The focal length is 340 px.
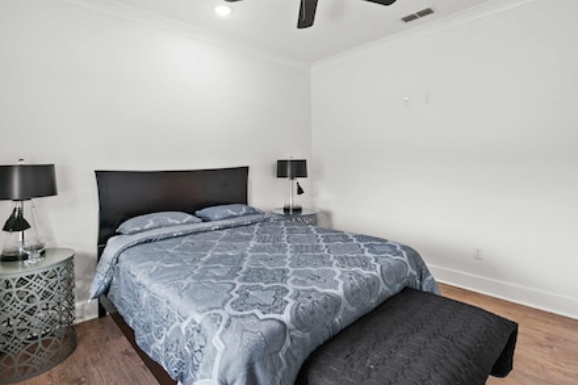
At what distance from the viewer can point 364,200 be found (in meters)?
4.17

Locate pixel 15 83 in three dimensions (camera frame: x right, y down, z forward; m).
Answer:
(-1.97, -0.79, 2.30)

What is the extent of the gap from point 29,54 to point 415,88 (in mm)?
3478

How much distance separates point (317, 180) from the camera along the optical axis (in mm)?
4716

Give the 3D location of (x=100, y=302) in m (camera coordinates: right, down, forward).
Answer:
(-1.51, 0.87, 2.75)

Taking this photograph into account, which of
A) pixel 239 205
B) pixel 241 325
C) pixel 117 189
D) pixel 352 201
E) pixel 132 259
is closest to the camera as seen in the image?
pixel 241 325

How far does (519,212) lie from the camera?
3.03 meters

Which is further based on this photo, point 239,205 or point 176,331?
point 239,205

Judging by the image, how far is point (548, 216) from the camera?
2.89m

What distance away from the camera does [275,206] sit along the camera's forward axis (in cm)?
431

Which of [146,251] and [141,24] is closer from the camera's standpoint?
[146,251]

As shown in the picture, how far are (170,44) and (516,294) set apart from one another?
3.87 metres

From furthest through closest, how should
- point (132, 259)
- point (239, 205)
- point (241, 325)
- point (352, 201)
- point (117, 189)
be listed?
point (352, 201)
point (239, 205)
point (117, 189)
point (132, 259)
point (241, 325)

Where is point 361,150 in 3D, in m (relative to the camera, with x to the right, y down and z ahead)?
(0.88, -0.53, 4.14)

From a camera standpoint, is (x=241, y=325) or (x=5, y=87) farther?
(x=5, y=87)

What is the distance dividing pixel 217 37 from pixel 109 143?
1.60 m

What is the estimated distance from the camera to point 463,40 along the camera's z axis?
317 centimetres

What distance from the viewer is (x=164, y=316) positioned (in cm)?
166

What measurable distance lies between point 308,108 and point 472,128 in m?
2.11

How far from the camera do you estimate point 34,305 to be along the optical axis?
2.03 meters

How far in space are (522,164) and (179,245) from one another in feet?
9.44

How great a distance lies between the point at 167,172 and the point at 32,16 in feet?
5.20

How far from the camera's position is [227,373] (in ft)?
4.11
